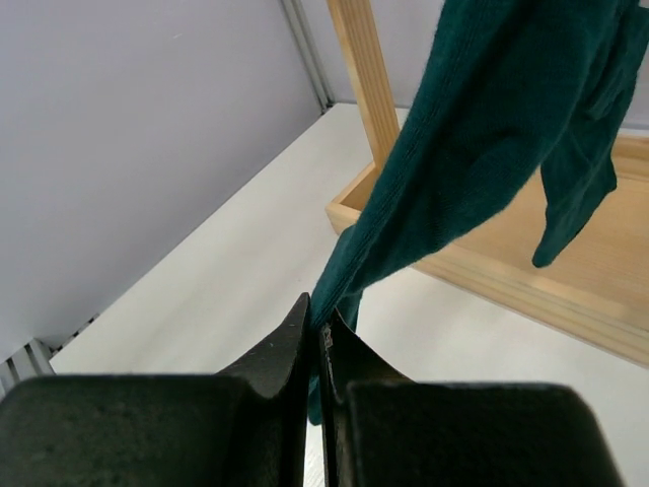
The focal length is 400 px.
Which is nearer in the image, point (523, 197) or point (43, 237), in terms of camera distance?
point (523, 197)

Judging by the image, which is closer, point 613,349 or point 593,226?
point 613,349

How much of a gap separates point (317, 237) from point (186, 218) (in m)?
0.318

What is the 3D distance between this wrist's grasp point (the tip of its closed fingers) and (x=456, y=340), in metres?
0.287

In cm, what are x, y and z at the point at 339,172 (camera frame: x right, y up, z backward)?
(2.5, 12.3, -66.5)

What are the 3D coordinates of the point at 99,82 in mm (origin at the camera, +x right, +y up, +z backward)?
(-338, 247, -592)

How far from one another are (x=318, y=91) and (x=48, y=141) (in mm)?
534

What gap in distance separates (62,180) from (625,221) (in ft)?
2.431

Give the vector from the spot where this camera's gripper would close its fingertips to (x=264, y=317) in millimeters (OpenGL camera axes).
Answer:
(-72, -68, -353)

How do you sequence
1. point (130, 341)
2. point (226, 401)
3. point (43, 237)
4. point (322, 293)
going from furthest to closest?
point (43, 237), point (130, 341), point (322, 293), point (226, 401)

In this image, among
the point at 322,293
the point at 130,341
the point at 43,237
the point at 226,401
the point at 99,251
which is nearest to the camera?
the point at 226,401

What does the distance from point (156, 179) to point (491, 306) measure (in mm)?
578

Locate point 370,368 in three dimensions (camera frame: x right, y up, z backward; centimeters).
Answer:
(1.0, -2.5, -8.2)

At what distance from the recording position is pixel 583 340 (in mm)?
349

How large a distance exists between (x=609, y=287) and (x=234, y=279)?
0.446m

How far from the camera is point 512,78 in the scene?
10.7cm

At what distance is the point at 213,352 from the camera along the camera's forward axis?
0.489 metres

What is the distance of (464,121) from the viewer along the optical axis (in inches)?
4.23

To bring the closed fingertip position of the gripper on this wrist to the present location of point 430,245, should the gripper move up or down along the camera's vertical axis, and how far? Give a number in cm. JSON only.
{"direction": "up", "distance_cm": 2.1}

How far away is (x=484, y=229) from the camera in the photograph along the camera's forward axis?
0.470 meters

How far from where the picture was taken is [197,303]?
22.12 inches

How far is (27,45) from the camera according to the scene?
523 mm

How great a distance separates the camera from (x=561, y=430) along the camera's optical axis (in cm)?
3.1

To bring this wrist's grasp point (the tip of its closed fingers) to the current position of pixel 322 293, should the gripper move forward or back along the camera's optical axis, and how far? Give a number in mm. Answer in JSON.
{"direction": "back", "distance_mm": 32}

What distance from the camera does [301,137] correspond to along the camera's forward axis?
31.51 inches

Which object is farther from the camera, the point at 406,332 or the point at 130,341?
the point at 130,341

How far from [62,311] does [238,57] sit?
54.3 centimetres
